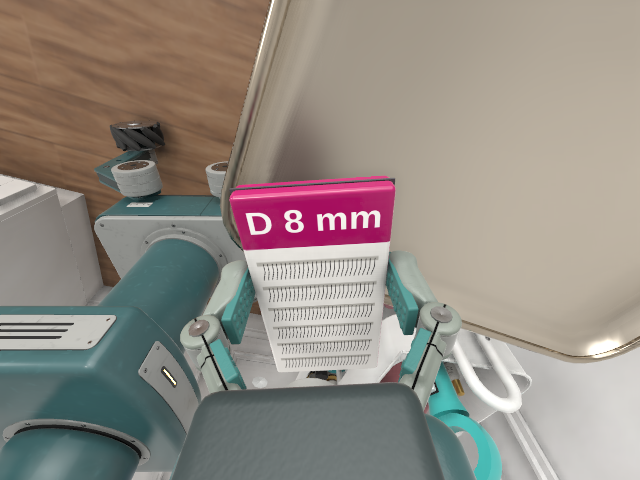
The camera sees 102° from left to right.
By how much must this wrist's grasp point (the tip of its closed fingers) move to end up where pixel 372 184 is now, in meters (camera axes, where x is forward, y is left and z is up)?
(-0.027, -0.019, 0.035)

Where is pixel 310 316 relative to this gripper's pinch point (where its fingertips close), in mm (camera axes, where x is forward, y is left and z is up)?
(8, 4, -22)

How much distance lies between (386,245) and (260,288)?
5.8 cm

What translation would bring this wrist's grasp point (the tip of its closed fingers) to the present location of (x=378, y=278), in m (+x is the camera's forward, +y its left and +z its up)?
(-0.006, -0.026, -0.001)

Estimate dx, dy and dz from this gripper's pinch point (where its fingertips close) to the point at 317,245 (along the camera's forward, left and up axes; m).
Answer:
(-0.016, 0.001, 0.013)

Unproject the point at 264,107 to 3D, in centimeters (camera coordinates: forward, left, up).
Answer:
(13.3, 2.8, 6.8)

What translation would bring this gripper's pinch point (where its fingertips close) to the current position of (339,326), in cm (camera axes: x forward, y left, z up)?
(1.2, -1.0, -2.8)

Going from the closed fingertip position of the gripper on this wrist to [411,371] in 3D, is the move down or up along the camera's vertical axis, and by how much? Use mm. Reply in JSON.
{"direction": "down", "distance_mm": 21}

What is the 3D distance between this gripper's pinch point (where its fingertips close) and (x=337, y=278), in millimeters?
10

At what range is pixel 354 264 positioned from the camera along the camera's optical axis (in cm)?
10.9

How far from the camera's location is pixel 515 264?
212mm

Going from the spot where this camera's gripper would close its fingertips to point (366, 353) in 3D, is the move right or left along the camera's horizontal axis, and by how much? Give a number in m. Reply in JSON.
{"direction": "right", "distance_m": 0.026}

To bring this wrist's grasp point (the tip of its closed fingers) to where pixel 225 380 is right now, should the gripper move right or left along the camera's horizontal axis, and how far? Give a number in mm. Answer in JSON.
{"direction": "left", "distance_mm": 26}

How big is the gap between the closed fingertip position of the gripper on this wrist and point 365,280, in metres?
0.021

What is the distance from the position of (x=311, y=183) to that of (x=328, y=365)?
0.358 ft

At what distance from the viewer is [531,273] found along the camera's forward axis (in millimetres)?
217

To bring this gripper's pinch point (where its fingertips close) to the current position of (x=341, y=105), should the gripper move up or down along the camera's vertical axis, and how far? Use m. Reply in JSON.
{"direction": "up", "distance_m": 0.091}

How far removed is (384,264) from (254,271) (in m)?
0.055

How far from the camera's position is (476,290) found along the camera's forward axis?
0.228 m

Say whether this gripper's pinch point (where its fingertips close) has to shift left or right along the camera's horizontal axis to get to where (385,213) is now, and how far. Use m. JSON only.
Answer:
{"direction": "right", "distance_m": 0.024}
